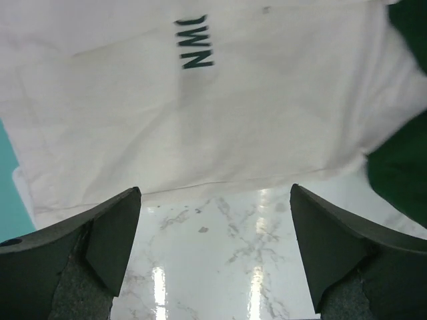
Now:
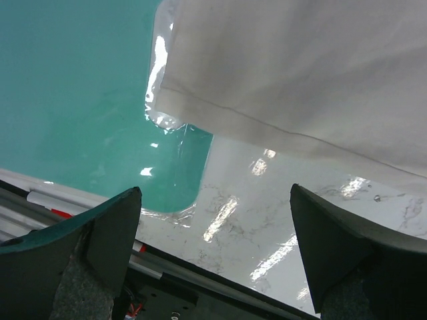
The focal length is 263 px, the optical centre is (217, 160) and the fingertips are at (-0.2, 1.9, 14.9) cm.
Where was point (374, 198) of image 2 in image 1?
[196, 212]
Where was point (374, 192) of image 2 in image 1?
[192, 208]
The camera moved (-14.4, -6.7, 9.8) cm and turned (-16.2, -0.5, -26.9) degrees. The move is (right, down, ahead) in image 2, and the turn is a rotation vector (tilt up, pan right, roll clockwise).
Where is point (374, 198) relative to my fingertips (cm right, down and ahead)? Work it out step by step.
Same point in image 1: (196, 212)
Lens distortion: small
With the camera's turn undone = (196, 212) rotated by (16.2, 0.5, 26.9) degrees = (195, 125)
Shift in x = 195 - 374 = -179 px
Pixels from centre = 195 - 217 = -22 px
Depth = (focal length · move right - pixels from centre · move ahead) / shift = (263 · (-14.4) - (-22) · 9.8) / (-179) = (-3787.2 - (-215.6)) / (-179) = -3571.6 / (-179) = 20.0 cm
Right of the camera ≈ 12.2 cm
Down from the camera ≈ 2.9 cm
Offset = (right, down, depth) - fingertips = (12.2, 2.9, 20.0) - (-0.2, 1.9, 14.9) = (12.4, 1.0, 5.1) cm
Is that point where the fingertips would close? no
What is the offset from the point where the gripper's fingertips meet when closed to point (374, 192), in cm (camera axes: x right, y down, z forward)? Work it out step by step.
Same point in image 1: (192, 208)
Lens distortion: small
With the camera's turn undone = (192, 208) rotated by (16.2, 0.5, 26.9) degrees = (193, 120)
Shift in x = 193 - 374 = -181 px
Pixels from centre = 193 - 217 = -24 px
Depth = (focal length · move right - pixels from centre · move ahead) / shift = (263 · (-14.4) - (-24) · 9.8) / (-181) = (-3787.2 - (-235.2)) / (-181) = -3552 / (-181) = 19.6 cm
Right of the camera ≈ 11.9 cm
Down from the camera ≈ 2.4 cm
Offset = (right, down, depth) - fingertips = (11.9, 2.4, 19.6) - (-0.2, 1.9, 14.9) = (12.1, 0.5, 4.7) cm
Is that point where the fingertips would close? no
